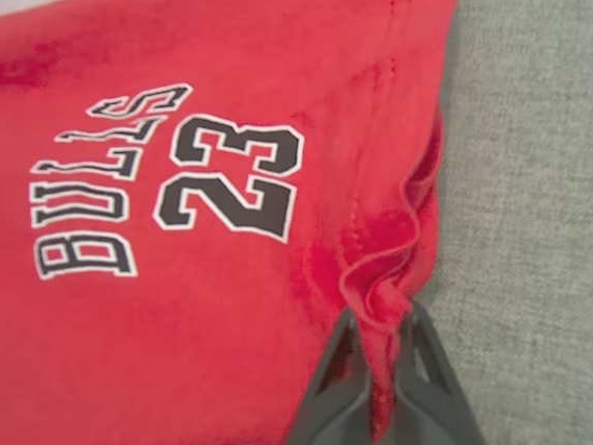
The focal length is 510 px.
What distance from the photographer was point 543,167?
11.6cm

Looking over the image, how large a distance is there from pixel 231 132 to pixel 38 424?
7.7 centimetres

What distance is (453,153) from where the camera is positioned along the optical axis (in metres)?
0.124

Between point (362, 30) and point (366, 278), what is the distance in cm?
7.4

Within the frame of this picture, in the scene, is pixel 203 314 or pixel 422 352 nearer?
pixel 422 352

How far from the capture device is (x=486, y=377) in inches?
3.78

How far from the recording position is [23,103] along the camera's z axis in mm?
155

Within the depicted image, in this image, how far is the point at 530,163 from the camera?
4.62 inches

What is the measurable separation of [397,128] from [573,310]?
5.4 centimetres

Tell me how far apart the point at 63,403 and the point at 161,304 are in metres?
0.027

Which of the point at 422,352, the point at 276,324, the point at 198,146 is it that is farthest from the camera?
the point at 198,146

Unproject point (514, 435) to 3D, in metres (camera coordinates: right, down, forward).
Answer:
(0.041, 0.040, 0.090)

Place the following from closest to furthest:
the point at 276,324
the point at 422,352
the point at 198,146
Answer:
the point at 422,352 → the point at 276,324 → the point at 198,146

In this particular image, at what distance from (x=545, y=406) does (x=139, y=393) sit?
8.0 centimetres

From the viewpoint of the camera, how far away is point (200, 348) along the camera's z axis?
0.349ft

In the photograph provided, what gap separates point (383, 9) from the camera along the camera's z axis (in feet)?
0.465

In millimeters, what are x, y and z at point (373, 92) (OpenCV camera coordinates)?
(19, -32, 128)

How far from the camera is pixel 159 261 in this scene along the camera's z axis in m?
0.115

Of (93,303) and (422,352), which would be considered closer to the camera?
(422,352)

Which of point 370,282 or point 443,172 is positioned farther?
point 443,172

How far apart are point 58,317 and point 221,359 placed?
3.8 cm

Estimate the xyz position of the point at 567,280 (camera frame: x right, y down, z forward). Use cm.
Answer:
(5.7, 1.2, 10.1)

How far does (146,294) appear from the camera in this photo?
0.370 ft
